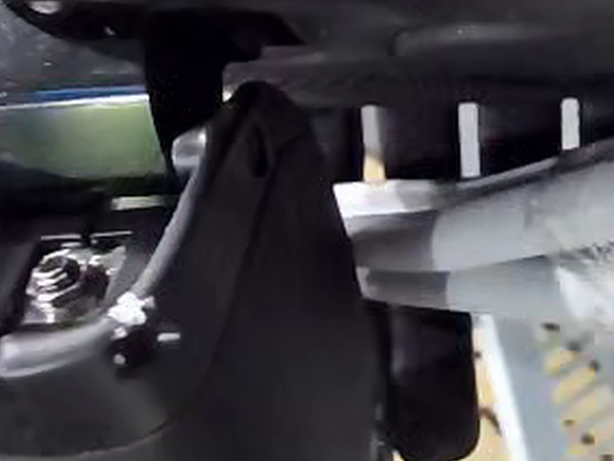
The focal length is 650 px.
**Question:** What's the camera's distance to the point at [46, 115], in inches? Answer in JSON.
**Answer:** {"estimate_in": 2.6}

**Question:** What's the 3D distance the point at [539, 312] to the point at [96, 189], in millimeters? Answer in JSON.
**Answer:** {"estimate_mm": 51}

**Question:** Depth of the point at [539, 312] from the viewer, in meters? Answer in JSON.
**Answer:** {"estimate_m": 0.077}

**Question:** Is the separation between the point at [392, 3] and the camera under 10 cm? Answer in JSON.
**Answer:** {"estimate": true}

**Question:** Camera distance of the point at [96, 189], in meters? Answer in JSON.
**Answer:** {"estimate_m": 0.069}

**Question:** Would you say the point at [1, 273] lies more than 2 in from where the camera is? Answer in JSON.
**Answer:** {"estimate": true}

